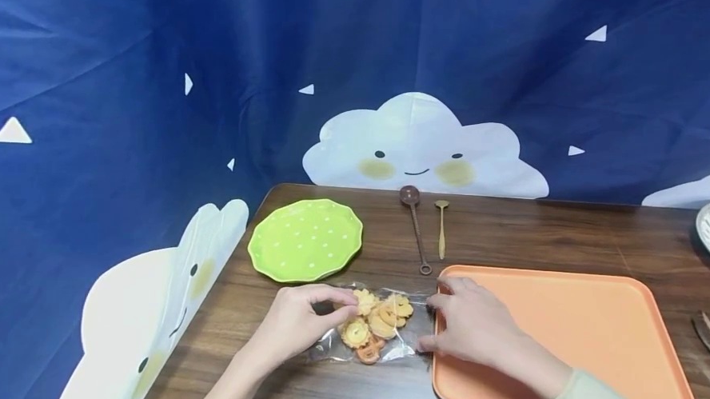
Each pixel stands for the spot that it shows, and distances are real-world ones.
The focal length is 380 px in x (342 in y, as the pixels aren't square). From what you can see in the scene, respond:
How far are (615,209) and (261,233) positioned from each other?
0.658 meters

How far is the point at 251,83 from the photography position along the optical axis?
0.614 metres

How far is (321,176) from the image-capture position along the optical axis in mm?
791

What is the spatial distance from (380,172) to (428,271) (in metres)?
0.230

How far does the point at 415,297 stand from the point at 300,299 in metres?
0.184

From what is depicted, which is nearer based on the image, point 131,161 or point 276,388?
point 131,161

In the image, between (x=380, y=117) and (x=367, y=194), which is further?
(x=367, y=194)

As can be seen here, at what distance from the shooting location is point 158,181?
1.437 ft

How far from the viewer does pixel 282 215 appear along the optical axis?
2.457 ft

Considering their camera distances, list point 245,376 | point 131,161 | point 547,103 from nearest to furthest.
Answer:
point 131,161 → point 245,376 → point 547,103

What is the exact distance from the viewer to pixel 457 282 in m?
0.510

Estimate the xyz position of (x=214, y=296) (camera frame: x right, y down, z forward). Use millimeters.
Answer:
(-231, 180, 669)

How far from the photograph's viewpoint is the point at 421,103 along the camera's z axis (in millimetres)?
587

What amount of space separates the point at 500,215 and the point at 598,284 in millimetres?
211

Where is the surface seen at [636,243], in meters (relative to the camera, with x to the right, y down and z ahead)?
(0.475, 0.083, 0.603)

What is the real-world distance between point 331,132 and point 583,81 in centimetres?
40.8

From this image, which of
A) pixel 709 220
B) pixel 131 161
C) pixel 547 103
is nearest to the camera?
pixel 131 161

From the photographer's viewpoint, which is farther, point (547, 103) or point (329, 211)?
point (329, 211)

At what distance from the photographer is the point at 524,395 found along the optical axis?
0.452 meters

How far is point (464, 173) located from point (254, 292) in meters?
0.427

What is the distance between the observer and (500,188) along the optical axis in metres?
0.687

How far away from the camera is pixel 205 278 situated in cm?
63.7

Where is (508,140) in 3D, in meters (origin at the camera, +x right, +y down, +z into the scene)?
(0.249, -0.108, 0.598)
